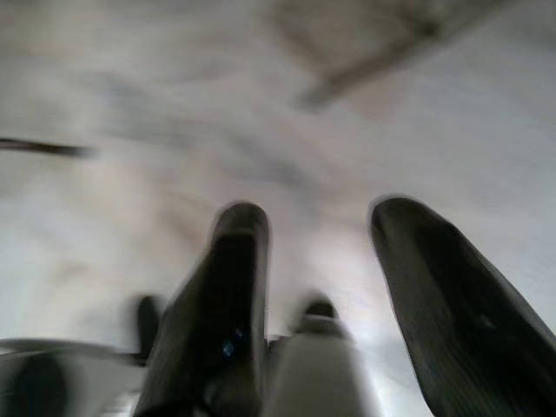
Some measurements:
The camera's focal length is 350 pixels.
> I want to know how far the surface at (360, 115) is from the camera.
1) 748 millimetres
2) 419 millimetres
1)
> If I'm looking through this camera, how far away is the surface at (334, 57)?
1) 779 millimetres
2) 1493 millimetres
1)
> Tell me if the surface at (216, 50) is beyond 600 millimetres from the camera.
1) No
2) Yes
2)
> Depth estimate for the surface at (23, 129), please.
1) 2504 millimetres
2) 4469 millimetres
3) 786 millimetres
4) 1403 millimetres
3)
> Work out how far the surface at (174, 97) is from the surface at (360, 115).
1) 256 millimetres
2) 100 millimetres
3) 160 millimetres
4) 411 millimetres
4)
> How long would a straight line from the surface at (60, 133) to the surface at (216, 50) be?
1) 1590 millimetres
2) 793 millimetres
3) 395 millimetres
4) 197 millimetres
3)
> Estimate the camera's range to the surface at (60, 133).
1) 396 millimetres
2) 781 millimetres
2)
